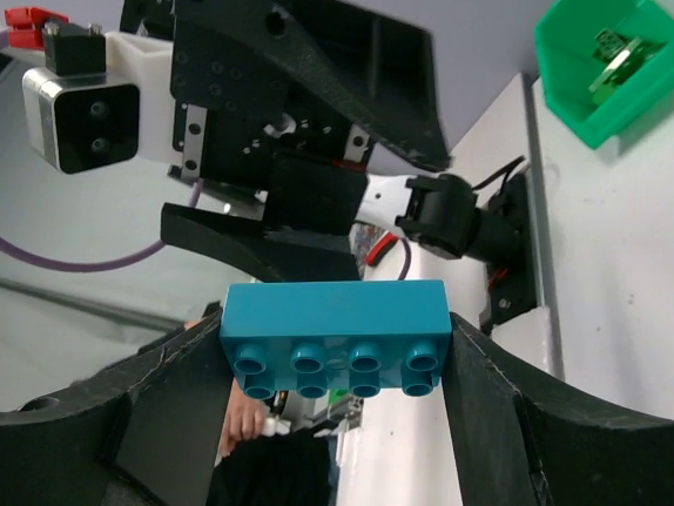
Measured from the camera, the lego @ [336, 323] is 128mm away.
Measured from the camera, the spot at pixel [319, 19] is 184mm away.
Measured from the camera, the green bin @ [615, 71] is 447mm away.
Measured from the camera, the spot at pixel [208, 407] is 117mm away.
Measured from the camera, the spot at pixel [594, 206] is 460mm away.
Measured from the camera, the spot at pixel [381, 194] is 531mm away.
